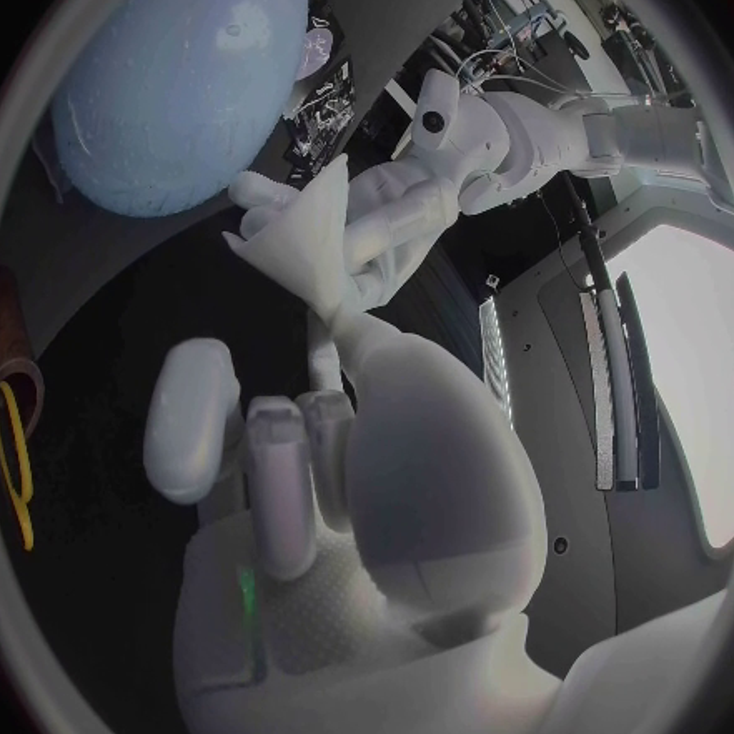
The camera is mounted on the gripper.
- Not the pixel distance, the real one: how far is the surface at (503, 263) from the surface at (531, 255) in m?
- About 0.40 meters.
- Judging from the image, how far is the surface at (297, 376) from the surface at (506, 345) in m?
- About 2.34 meters.
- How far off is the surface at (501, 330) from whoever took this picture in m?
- About 2.40 meters.
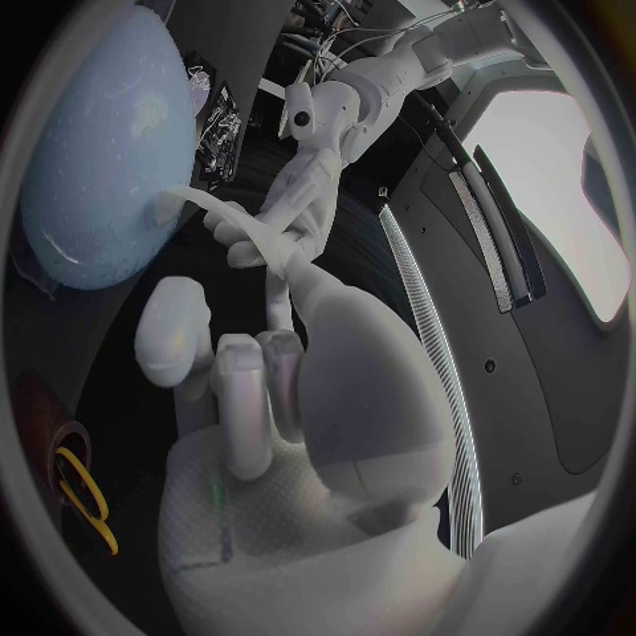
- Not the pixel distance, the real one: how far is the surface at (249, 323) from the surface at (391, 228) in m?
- About 2.59 meters.
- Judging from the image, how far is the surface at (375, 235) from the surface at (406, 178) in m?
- About 1.23 meters.
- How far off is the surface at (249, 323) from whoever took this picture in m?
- About 0.70 meters.
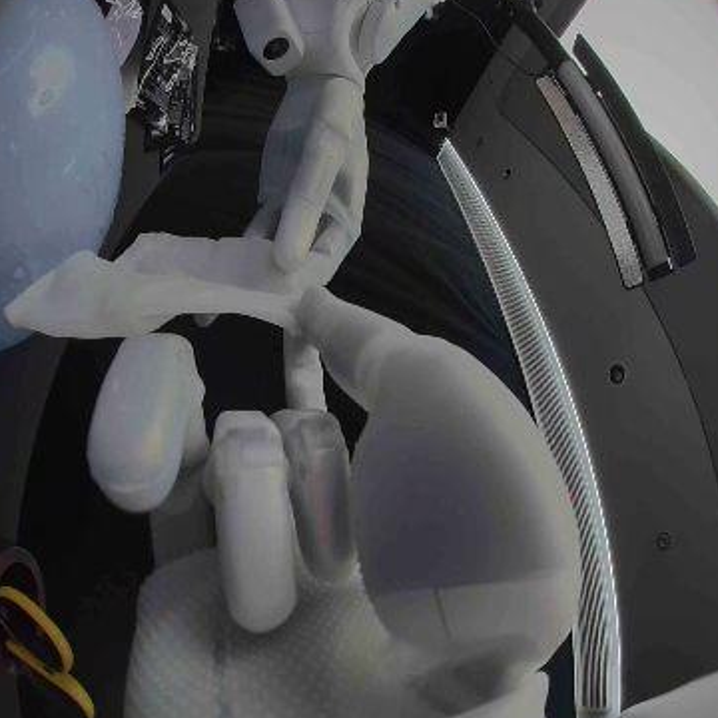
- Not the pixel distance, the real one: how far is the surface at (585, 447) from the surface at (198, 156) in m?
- About 2.12 meters.
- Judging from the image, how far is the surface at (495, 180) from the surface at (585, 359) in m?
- About 1.46 meters.
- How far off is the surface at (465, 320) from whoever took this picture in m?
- About 1.35 meters.
